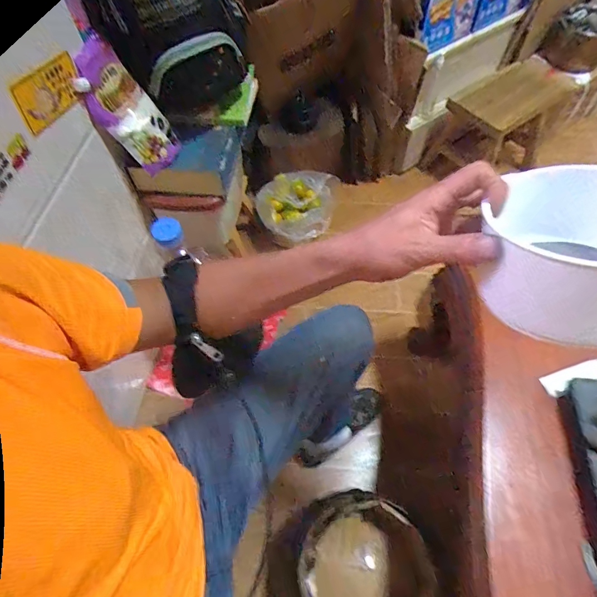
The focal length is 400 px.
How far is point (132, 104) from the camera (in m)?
0.794
